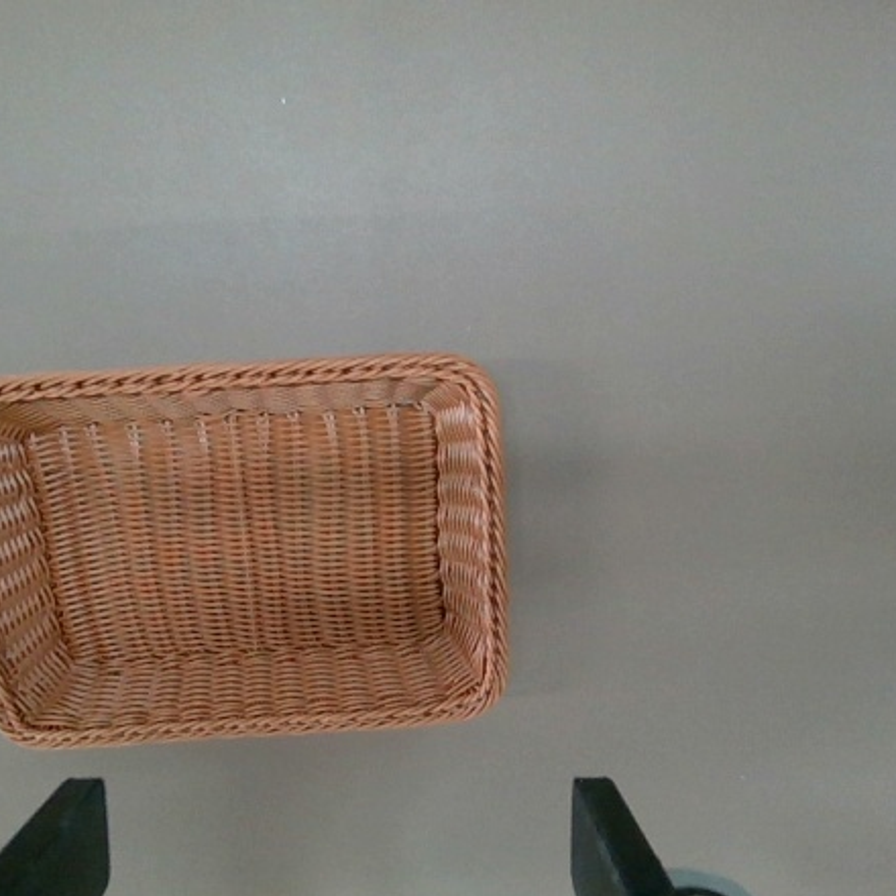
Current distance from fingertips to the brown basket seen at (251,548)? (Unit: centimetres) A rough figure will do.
40
